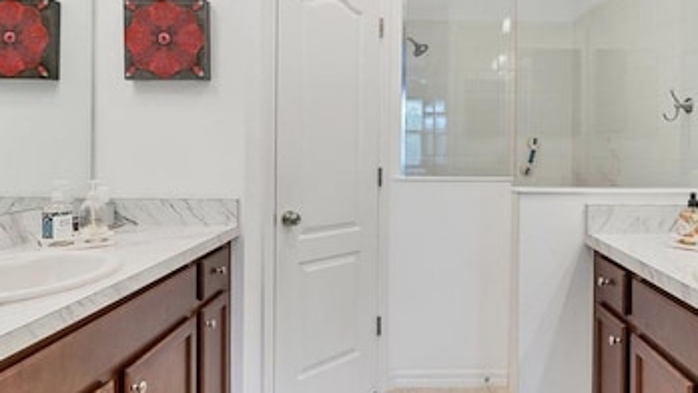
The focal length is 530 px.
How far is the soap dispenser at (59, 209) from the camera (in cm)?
163.5
